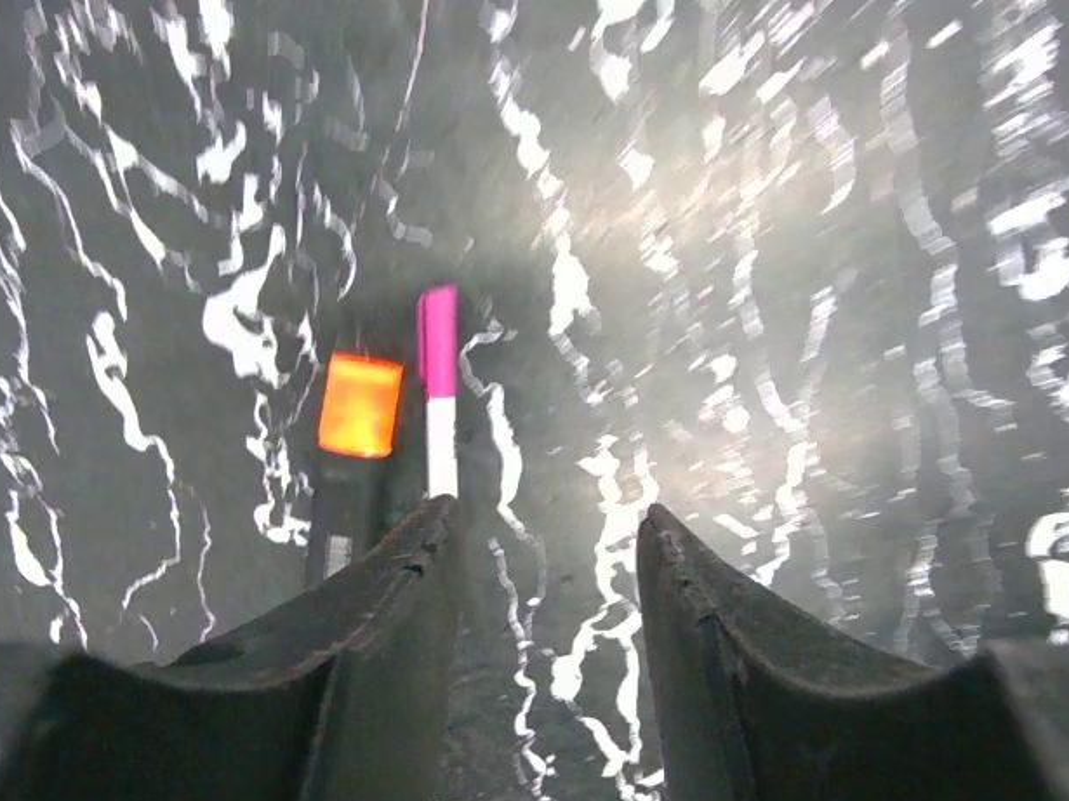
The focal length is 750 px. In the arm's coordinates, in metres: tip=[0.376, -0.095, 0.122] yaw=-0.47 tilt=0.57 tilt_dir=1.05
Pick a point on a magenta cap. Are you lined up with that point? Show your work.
Magenta cap: pixel (437, 303)
Spot straight below the gripper: (543, 388)
Error right in the image ≈ -0.031 m
Error up in the image ≈ 0.029 m
Image right, in the arm's axes = (cos(yaw), sin(yaw)) = (cos(-0.47), sin(-0.47)) = (0.892, -0.453)
Image up, in the arm's axes = (-sin(yaw), cos(yaw)) = (0.453, 0.892)
Move = error right × image right + error up × image up = -0.031 × (0.892, -0.453) + 0.029 × (0.453, 0.892) = (-0.015, 0.040) m
New position = tip + move = (0.376, -0.095) + (-0.015, 0.040) = (0.361, -0.055) m
Distance to move = √((-0.015)² + 0.040²) = 0.043 m
Lined up (within 0.02 m)? 0.043 ≥ 0.02, so no
